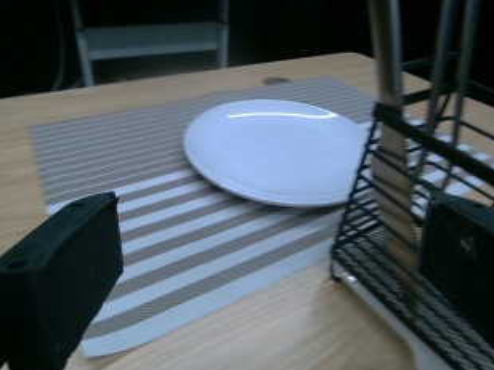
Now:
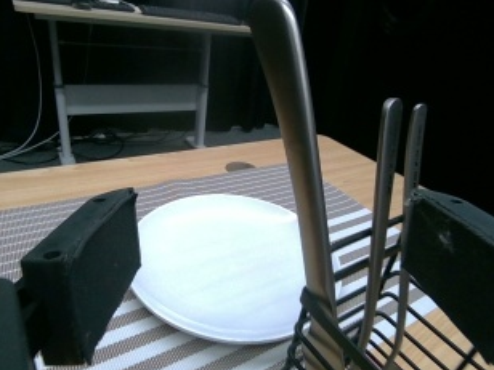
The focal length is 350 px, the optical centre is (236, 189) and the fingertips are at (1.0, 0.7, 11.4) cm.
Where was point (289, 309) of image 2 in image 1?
[341, 183]
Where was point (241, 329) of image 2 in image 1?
[300, 197]
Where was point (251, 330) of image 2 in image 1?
[311, 197]
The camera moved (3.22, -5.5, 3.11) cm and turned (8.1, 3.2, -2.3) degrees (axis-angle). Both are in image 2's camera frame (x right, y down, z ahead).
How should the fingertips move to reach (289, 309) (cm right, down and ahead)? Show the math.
Same point in image 1: (341, 183)
Lens distortion: small
With the camera's turn undone = (341, 183) rotated by (-8.1, -3.2, 2.3) degrees = (320, 236)
Disparity in y = 236 − 309 = -73 px
Pixels from centre = 236 − 189 = 47 px
Depth = (focal length × move down − pixels from centre × move ahead) ÷ disparity = (350 × (-5.5) − 47 × 3.11) ÷ (-73) = (-1925 − 146.17) ÷ (-73) = -2071.17 ÷ (-73) = 28.4 cm
Right of the camera = (x − centre x) × depth ÷ focal length = (289 − 236) × 28.4 ÷ 350 = 4.3 cm
Down from the camera = (y − centre y) × depth ÷ focal length = (309 − 189) × 28.4 ÷ 350 = 9.7 cm
From the fingertips = (right, down, depth) − fingertips = (4.3, 9.7, 28.4) − (1.0, 0.7, 11.4) = (3.3, 9.0, 17.0) cm
Would closing now pinch that exact spot? no
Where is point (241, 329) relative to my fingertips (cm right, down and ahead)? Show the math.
Same point in image 1: (300, 197)
Lens distortion: small
With the camera's turn undone = (300, 197) rotated by (-8.1, -3.2, 2.3) degrees = (279, 249)
Disparity in y = 249 − 329 = -80 px
Pixels from centre = 249 − 189 = 60 px
Depth = (focal length × move down − pixels from centre × move ahead) ÷ disparity = (350 × (-5.5) − 60 × 3.11) ÷ (-80) = (-1925 − 186.6) ÷ (-80) = -2111.6 ÷ (-80) = 26.4 cm
Right of the camera = (x − centre x) × depth ÷ focal length = (241 − 236) × 26.4 ÷ 350 = 0.4 cm
Down from the camera = (y − centre y) × depth ÷ focal length = (329 − 189) × 26.4 ÷ 350 = 10.6 cm
From the fingertips = (right, down, depth) − fingertips = (0.4, 10.6, 26.4) − (1.0, 0.7, 11.4) = (-0.6, 9.9, 15.0) cm
Would closing now pinch that exact spot? no
